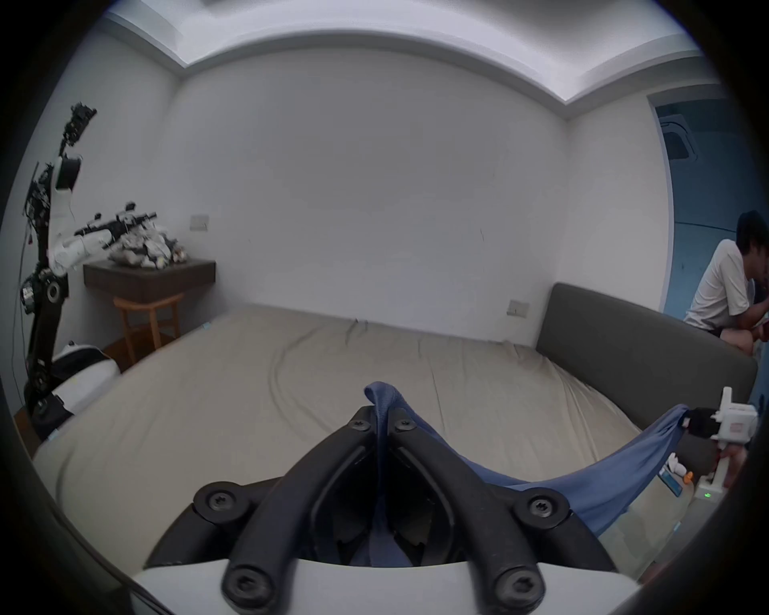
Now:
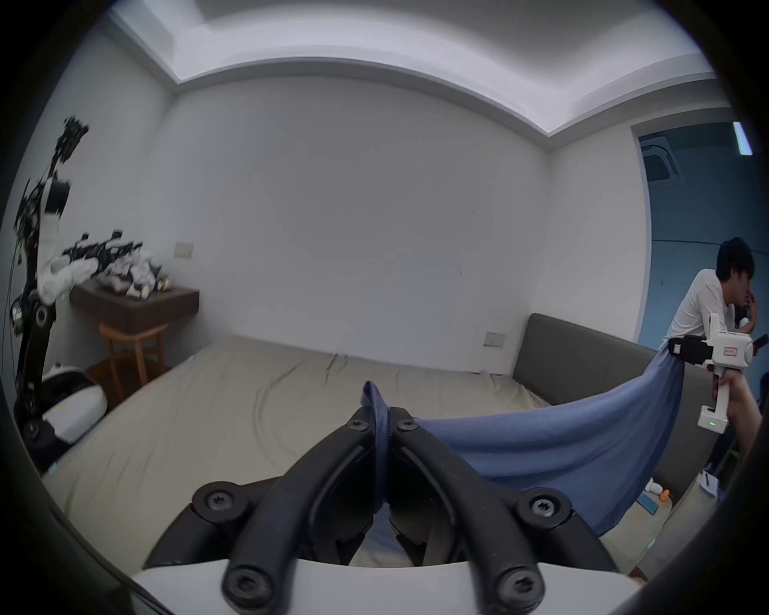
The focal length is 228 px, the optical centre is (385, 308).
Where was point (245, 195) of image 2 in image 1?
[260, 164]
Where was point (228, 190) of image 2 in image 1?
[242, 161]
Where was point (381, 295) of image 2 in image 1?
[402, 259]
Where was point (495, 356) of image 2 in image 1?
[518, 326]
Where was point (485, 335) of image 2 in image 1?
[509, 303]
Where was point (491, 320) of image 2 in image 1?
[514, 288]
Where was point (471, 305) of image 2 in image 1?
[494, 271]
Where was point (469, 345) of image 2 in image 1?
[492, 313]
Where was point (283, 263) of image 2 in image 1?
[301, 228]
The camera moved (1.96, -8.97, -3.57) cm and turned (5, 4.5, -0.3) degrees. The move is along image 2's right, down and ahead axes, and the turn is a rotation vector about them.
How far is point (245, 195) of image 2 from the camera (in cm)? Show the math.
Same point in image 1: (260, 164)
Lens distortion: too large to triangulate
Estimated depth ≈ 108.2 cm
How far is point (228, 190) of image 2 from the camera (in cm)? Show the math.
Same point in image 1: (242, 161)
Lens distortion: too large to triangulate
Estimated depth ≈ 105.6 cm
